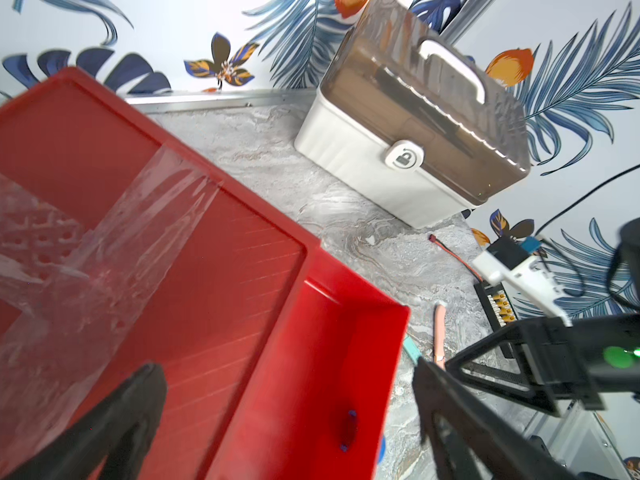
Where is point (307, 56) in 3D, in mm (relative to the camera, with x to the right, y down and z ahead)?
(-28, -344, 521)

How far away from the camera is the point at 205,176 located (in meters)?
0.171

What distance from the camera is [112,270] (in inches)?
5.18

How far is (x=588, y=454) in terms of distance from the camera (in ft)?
1.981

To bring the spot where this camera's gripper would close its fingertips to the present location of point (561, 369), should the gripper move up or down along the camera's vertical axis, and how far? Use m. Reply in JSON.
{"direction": "down", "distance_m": 0.057}

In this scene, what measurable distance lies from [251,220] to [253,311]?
5.6 cm

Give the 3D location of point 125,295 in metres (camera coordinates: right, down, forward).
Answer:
(-0.102, 0.027, 0.132)

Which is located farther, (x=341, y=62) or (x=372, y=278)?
(x=372, y=278)

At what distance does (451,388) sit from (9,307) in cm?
18.2

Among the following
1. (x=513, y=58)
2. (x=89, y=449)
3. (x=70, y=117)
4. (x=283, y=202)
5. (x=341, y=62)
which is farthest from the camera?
(x=513, y=58)

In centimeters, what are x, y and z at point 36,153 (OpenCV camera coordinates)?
(-15.6, -4.4, 12.9)

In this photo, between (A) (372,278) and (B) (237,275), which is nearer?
(B) (237,275)

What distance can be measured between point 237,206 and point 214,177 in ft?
0.078

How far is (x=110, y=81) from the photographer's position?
14.35 inches

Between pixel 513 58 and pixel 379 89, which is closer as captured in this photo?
pixel 379 89

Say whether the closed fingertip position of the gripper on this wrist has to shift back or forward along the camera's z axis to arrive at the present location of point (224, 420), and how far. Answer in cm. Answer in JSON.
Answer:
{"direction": "forward", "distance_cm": 4.0}

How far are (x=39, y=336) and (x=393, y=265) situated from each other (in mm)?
492

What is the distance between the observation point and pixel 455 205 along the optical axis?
1.591 feet

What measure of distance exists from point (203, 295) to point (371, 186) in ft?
1.368

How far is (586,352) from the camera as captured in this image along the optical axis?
0.258 meters

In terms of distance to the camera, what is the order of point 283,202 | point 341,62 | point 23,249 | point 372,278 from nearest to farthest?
point 23,249 < point 341,62 < point 283,202 < point 372,278

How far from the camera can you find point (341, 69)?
37.1cm

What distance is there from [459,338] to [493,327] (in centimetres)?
10.2

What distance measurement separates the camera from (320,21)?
0.469 metres

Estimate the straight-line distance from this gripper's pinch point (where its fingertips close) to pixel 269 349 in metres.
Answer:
0.064

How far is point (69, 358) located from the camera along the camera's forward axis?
0.114 meters

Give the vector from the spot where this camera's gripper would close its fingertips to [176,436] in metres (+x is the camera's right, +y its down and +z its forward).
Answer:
(-0.058, 0.042, 0.028)
